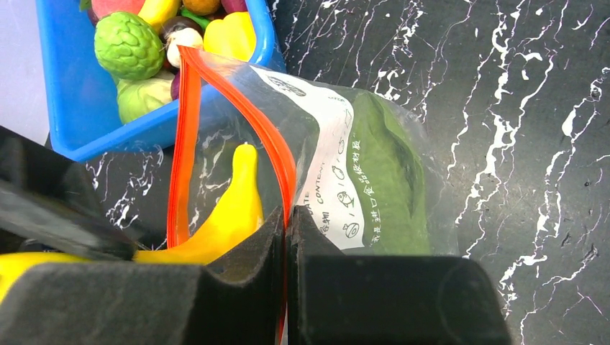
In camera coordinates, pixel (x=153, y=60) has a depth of 36 cm.
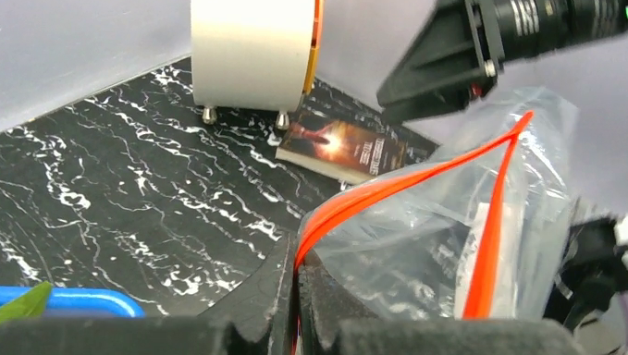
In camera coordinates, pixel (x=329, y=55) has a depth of 88 cm.
